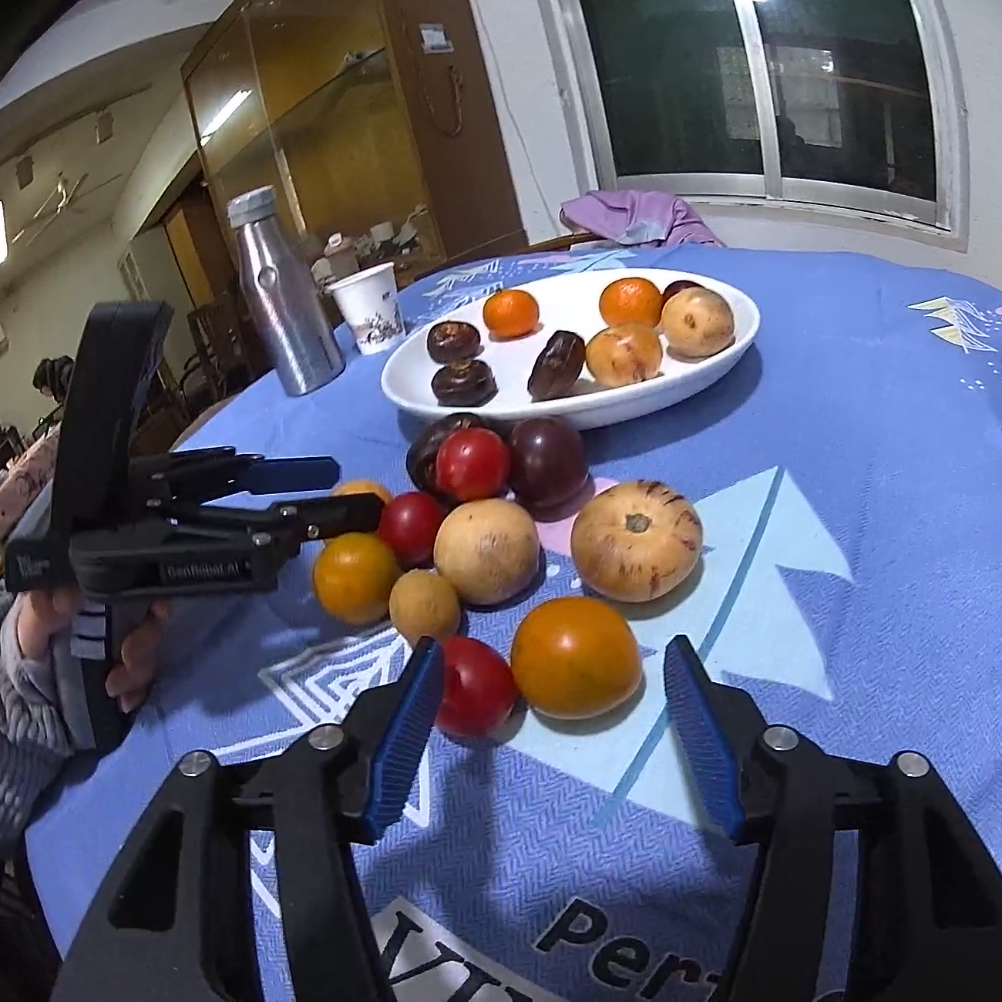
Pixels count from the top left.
<question>The orange fruit at (576, 662) wider than 2 cm?
a) No
b) Yes</question>
<answer>b</answer>
<question>Which way does the paper cup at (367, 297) need to move relative to the camera to reach the orange fruit at (576, 662), farther or closer?
a) closer
b) farther</question>
<answer>a</answer>
<question>To get the shiny round red tomato at (409, 523) to the paper cup, which way does it have to go in the frame: down or up?
a) up
b) down</question>
<answer>a</answer>
<question>Image-space vertical direction of the orange fruit at (576, 662) relative to the paper cup: up or down?
a) down
b) up</question>
<answer>a</answer>
<question>To end up at the orange fruit at (576, 662), should the shiny round red tomato at (409, 523) be nudged left or right?
a) right
b) left</question>
<answer>a</answer>
<question>Depth check: is the shiny round red tomato at (409, 523) closer to or farther from the camera than the paper cup is? Pick closer or farther.
a) closer
b) farther</question>
<answer>a</answer>
<question>Left or right: which way does the orange fruit at (576, 662) travel to reach the paper cup in this shot?
a) left
b) right</question>
<answer>a</answer>
